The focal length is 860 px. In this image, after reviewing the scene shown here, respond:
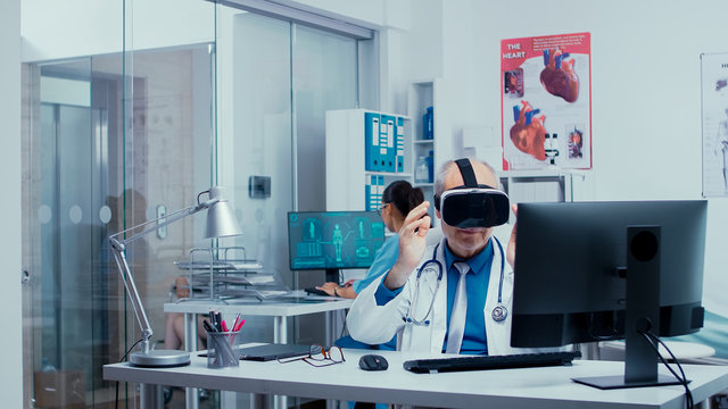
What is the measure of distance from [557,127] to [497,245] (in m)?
3.46

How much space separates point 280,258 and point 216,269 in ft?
3.11

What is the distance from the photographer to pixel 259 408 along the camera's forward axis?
2.31 metres

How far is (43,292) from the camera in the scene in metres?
3.95

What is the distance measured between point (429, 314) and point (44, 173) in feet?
7.29

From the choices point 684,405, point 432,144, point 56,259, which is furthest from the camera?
point 432,144

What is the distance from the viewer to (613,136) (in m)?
5.68

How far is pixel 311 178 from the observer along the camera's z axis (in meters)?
5.67

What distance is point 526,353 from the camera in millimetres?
2348

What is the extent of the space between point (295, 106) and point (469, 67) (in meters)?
1.41

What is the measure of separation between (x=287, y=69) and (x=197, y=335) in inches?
71.2

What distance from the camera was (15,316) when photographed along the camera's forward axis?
3400 millimetres

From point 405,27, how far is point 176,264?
2525 millimetres

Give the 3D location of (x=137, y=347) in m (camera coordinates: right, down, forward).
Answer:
(-1.04, 0.66, 3.98)

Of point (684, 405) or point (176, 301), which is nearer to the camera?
point (684, 405)

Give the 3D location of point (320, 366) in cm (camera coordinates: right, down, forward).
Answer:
(-12, 43, 227)

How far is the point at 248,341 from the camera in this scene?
511 cm

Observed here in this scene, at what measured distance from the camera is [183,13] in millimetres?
4621

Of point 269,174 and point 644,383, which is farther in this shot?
point 269,174

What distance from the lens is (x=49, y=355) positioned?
3.99 metres

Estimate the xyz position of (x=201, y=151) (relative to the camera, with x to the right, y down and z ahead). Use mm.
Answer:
(-887, -289, 4727)

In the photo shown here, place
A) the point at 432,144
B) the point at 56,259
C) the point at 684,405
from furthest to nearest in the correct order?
the point at 432,144, the point at 56,259, the point at 684,405

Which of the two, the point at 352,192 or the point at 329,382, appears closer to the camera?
the point at 329,382
